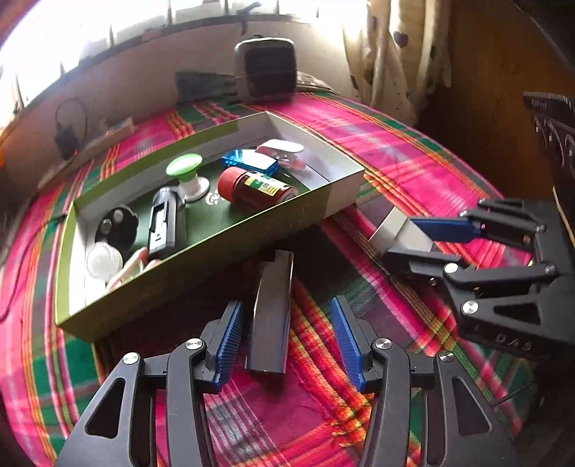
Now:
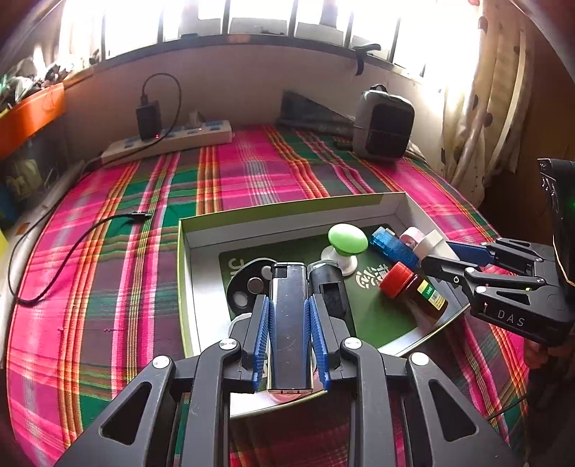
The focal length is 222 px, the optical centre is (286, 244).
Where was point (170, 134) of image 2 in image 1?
[85, 146]
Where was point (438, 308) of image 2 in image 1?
[272, 194]
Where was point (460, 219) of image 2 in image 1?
[363, 126]
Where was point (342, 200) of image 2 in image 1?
[195, 138]
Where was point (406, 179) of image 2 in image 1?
[298, 108]
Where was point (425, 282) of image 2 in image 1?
[255, 175]
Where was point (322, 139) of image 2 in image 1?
[215, 102]
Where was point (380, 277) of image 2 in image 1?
hidden
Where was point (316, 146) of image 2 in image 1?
[207, 109]
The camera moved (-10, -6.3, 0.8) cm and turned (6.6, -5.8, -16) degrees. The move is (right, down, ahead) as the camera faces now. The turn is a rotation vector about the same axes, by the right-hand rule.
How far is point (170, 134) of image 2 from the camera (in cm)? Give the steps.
In image 1: (85, 146)
Lens distortion: too large to triangulate
Depth by eye ≈ 32.6 cm
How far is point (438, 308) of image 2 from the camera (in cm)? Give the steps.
In image 1: (272, 194)
Lens distortion: too large to triangulate
Depth by eye ≈ 13.1 cm
